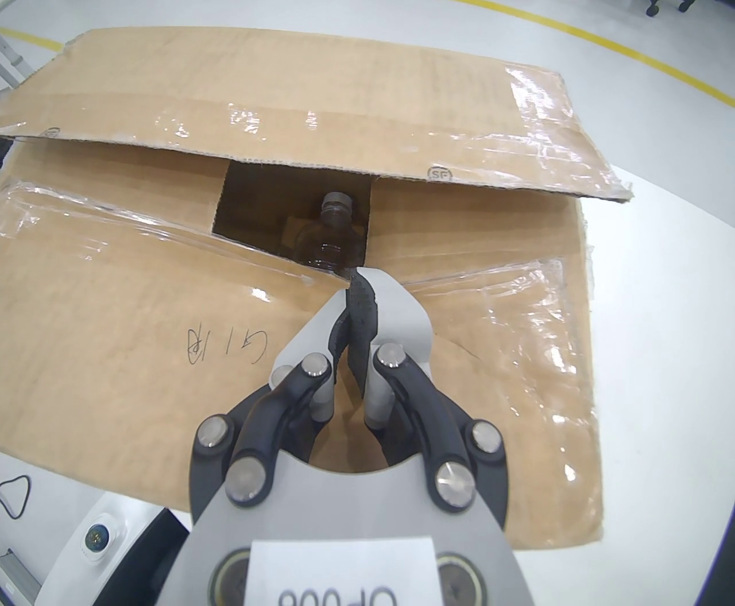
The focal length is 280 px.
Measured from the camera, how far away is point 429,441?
6.4 cm

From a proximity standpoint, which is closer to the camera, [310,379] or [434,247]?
[310,379]

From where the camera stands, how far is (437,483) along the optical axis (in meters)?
0.055

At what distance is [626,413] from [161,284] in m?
0.380

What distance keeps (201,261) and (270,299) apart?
4.2 centimetres

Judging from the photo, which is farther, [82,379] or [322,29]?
[322,29]

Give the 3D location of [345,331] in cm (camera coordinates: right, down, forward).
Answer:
(-0.4, 1.5, 11.1)

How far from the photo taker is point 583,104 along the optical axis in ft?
3.756

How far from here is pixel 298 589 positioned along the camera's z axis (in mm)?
42

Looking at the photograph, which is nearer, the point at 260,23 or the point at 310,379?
the point at 310,379

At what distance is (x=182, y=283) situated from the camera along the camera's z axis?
14.2 centimetres

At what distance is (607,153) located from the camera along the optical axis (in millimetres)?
1051

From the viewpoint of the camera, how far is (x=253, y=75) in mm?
152

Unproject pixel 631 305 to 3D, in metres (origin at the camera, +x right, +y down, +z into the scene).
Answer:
(0.284, 0.011, 0.260)

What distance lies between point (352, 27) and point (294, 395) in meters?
2.072

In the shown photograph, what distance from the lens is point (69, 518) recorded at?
775 mm

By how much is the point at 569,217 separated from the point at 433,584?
17.5 cm

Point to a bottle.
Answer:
(334, 229)
